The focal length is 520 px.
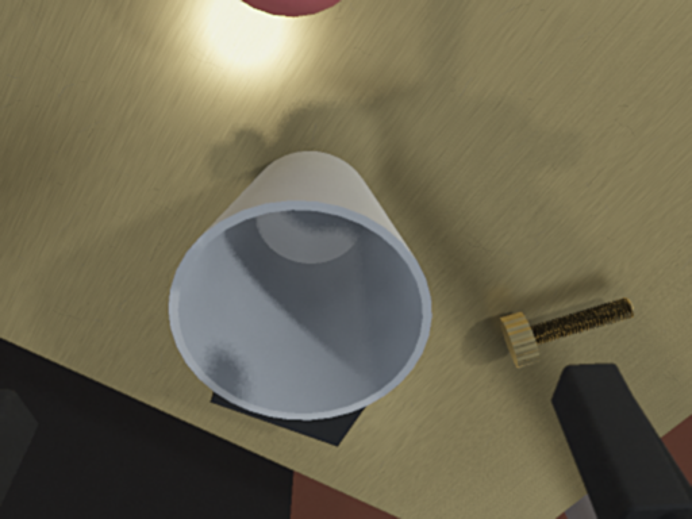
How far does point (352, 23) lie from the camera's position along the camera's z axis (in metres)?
0.226

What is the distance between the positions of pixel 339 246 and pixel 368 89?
0.079 m

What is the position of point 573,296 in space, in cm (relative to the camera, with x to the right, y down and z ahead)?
(12.8, 2.1, 29.4)

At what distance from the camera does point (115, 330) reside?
295mm

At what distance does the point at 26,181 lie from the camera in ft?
0.833

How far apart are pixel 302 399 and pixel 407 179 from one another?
0.392 ft

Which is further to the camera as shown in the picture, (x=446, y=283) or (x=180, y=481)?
(x=180, y=481)

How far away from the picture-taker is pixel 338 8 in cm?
22.3

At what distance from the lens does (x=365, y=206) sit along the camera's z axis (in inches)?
6.93

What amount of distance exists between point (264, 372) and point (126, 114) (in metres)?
0.135

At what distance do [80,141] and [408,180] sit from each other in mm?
157

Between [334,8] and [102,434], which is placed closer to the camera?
[334,8]

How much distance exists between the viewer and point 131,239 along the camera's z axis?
0.270 metres

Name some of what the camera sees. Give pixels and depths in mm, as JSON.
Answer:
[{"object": "bolt", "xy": [558, 327], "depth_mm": 281}, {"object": "cup", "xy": [302, 295], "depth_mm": 253}]

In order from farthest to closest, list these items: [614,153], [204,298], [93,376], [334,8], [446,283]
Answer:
[93,376] → [446,283] → [614,153] → [334,8] → [204,298]

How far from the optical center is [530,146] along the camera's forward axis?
0.253 metres

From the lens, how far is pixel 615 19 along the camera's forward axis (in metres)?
0.228

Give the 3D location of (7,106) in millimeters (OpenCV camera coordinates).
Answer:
(-153, -69, 237)
